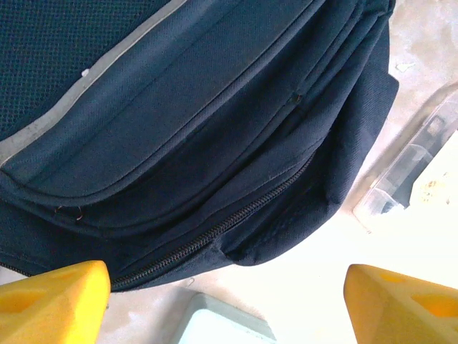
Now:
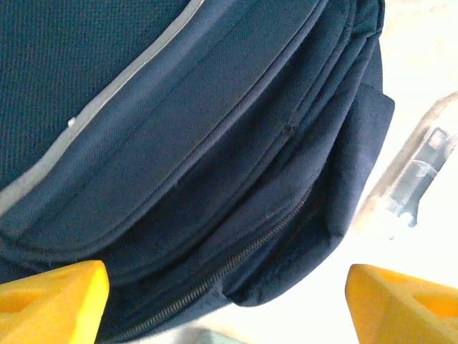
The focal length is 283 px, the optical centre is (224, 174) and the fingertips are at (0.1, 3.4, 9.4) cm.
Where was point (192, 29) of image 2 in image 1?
out of view
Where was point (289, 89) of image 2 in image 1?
[299, 58]
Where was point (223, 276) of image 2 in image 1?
[223, 233]
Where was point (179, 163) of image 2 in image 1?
[189, 119]
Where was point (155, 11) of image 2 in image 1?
out of view
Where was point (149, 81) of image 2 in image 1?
[165, 38]
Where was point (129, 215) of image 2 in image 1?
[136, 167]
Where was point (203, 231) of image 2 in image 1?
[206, 190]
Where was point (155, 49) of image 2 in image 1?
[170, 9]
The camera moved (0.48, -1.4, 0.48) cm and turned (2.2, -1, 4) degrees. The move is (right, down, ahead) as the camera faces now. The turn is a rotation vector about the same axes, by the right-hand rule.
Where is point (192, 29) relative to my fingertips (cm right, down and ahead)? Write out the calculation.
Same point in image 1: out of view, so can't triangulate
Depth ≈ 12.6 cm
Right of the camera = (x - centre x) × depth / focal length = (192 - 224) × 12.6 / 283 = -1.4 cm
Down from the camera = (y - centre y) × depth / focal length = (29 - 174) × 12.6 / 283 = -6.5 cm
From the fingertips = (right, down, depth) - fingertips = (-1.4, -6.5, 12.6) - (0.1, 3.4, 9.4) = (-1.5, -9.9, 3.2) cm
Between the fingers? no
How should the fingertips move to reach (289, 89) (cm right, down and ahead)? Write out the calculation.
Same point in image 1: (299, 58)
Lens distortion: small
Corrected for the turn = (299, 58) rotated by (-2.2, 1, -4) degrees = (295, 65)
Disparity in y = 65 - 89 = -24 px
Pixels from centre = 65 - 174 = -109 px
Depth = (focal length × move down - pixels from centre × move ahead) / disparity = (283 × (-1.4) - (-109) × 0.48) / (-24) = (-396.2 - (-52.32)) / (-24) = -343.88 / (-24) = 14.3 cm
Right of the camera = (x - centre x) × depth / focal length = (289 - 224) × 14.3 / 283 = 3.3 cm
Down from the camera = (y - centre y) × depth / focal length = (89 - 174) × 14.3 / 283 = -4.3 cm
From the fingertips = (right, down, depth) - fingertips = (3.3, -4.3, 14.3) - (0.1, 3.4, 9.4) = (3.2, -7.7, 4.9) cm
Between the fingers? no
